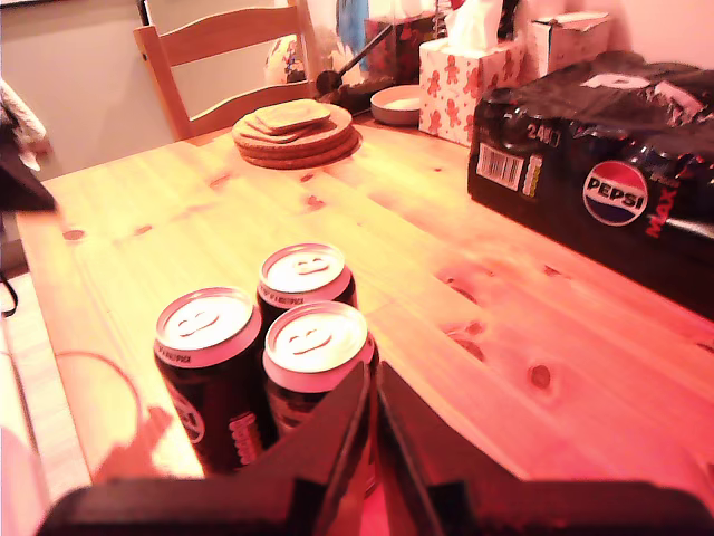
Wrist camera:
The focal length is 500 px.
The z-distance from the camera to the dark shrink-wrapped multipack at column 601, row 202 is 45.7 centimetres.
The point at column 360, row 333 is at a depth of 26.6 centimetres.
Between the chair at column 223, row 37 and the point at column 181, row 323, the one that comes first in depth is the point at column 181, row 323.
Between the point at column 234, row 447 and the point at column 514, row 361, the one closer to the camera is the point at column 234, row 447.
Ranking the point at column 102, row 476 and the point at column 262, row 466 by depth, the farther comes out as the point at column 102, row 476.
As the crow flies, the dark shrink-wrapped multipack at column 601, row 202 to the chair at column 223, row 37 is 69.1 centimetres.
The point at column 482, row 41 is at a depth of 68.1 centimetres.
